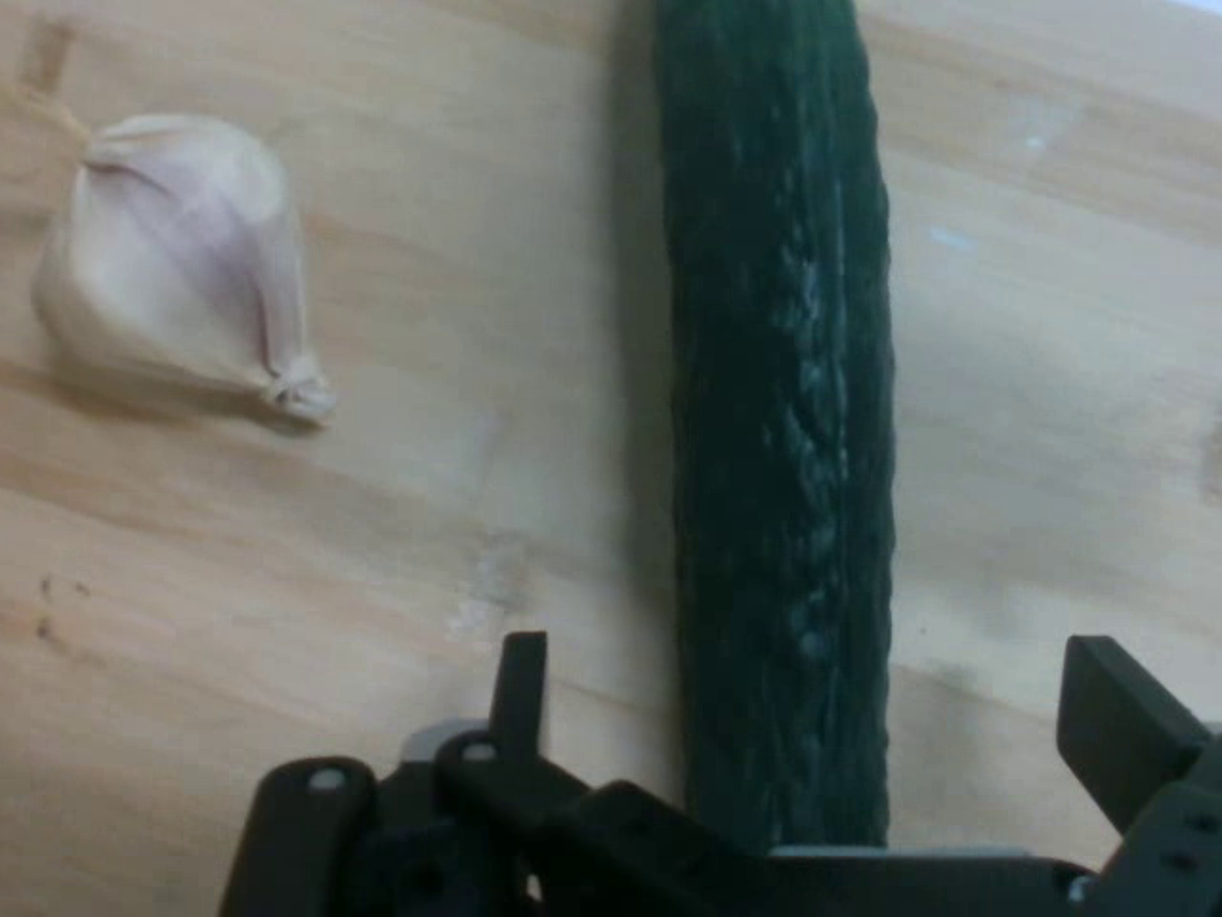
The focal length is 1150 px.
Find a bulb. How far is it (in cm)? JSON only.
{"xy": [178, 258], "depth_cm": 19.2}
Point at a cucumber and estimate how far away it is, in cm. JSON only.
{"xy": [781, 423], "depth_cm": 19.4}
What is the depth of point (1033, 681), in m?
0.223
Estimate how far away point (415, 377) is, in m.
0.229
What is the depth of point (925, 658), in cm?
22.3
